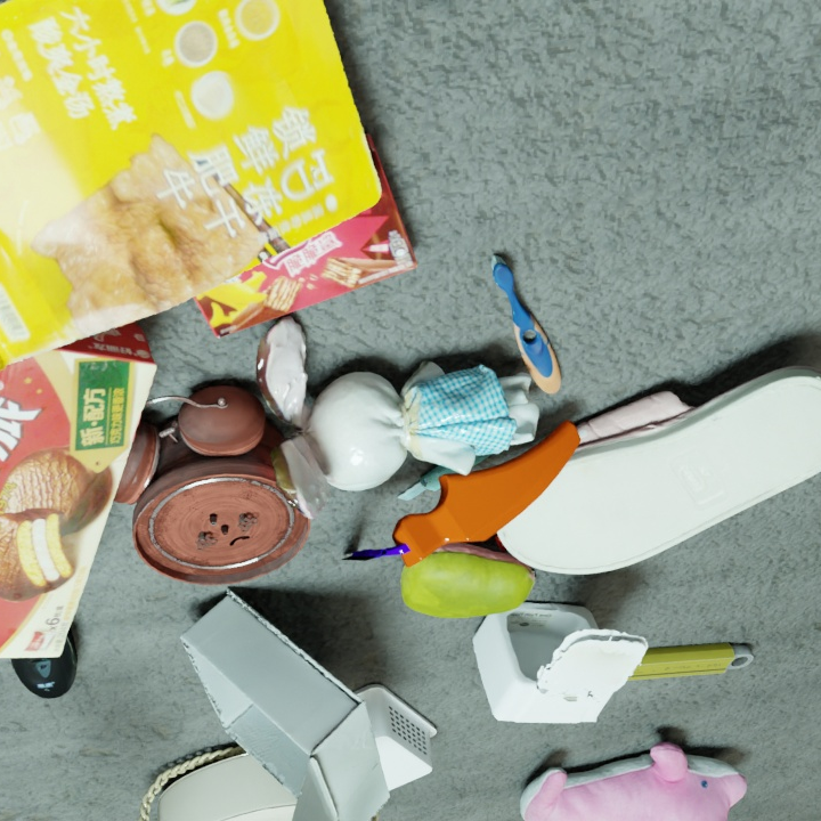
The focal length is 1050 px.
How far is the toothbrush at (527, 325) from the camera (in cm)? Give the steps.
Edges: (493, 255), (555, 393)
Actual span across the view ≈ 10.2 cm
Span in pixels = √((555 - 493)² + (393 - 255)²) = 151 px
Distance from the camera = focal length × actual span / span in pixels = 1050 × 10.2 / 151 = 70.9 cm
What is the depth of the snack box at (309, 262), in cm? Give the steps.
Edges: (195, 299), (404, 224)
Actual span across the view ≈ 13.1 cm
Span in pixels = √((404 - 195)² + (299 - 224)²) = 222 px
Distance from the camera = focal length × actual span / span in pixels = 1050 × 13.1 / 222 = 62.0 cm
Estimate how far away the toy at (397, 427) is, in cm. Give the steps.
Edges: (267, 404), (537, 406)
Actual span across the view ≈ 18.2 cm
Span in pixels = √((537 - 267)² + (406 - 404)²) = 270 px
Distance from the camera = focal length × actual span / span in pixels = 1050 × 18.2 / 270 = 70.8 cm
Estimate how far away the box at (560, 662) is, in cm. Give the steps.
Edges: (472, 648), (648, 648)
Actual span across the view ≈ 15.0 cm
Span in pixels = 648 - 472 = 176 px
Distance from the camera = focal length × actual span / span in pixels = 1050 × 15.0 / 176 = 89.5 cm
